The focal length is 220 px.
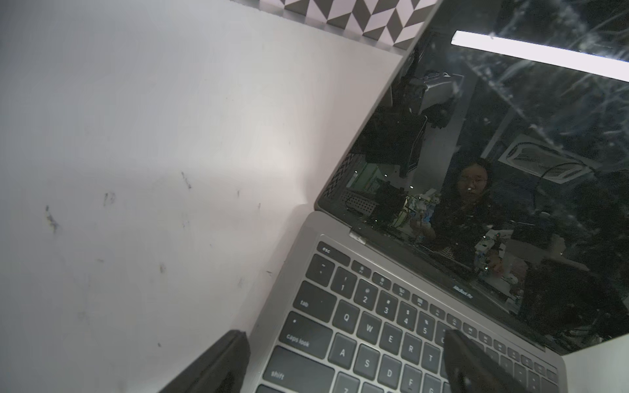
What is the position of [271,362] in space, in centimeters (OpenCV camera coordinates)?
(-3.4, 9.3, 13.7)

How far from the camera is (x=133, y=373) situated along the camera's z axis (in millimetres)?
114

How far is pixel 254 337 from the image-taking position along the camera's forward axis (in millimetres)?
138

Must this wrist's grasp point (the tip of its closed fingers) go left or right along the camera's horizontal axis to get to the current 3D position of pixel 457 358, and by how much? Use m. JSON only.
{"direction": "right", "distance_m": 0.047}

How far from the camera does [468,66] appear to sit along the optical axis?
0.11 m

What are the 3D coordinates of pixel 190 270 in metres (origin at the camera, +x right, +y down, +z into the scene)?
(-0.083, 0.039, 0.136)

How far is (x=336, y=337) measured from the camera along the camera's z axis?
6.04 inches

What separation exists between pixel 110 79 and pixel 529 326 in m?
0.41

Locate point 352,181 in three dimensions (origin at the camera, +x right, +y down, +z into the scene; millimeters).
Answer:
(20, -15, 160)

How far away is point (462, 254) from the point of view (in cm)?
18.0

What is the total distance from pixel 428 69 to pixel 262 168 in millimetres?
124

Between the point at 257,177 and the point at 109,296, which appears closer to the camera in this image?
the point at 109,296

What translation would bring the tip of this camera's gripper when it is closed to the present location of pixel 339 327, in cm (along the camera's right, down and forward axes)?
(1.1, 3.1, 6.1)

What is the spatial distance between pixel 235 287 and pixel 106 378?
0.07m

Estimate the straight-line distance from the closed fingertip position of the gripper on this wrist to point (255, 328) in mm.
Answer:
67

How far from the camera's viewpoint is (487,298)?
203 mm

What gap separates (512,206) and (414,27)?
262mm

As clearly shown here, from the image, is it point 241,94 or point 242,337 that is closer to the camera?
point 242,337

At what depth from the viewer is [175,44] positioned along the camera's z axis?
178 millimetres

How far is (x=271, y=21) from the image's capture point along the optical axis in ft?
0.76

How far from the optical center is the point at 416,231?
0.572 feet

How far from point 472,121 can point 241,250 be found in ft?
0.52

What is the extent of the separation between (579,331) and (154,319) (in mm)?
369

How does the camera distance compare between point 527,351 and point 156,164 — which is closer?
point 156,164

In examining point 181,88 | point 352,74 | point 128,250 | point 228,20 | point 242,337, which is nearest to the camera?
point 242,337

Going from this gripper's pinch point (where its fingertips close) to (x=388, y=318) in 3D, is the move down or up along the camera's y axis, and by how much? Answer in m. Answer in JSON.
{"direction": "down", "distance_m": 0.033}

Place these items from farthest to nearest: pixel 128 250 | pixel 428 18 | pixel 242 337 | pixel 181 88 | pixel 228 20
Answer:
pixel 228 20
pixel 181 88
pixel 128 250
pixel 428 18
pixel 242 337
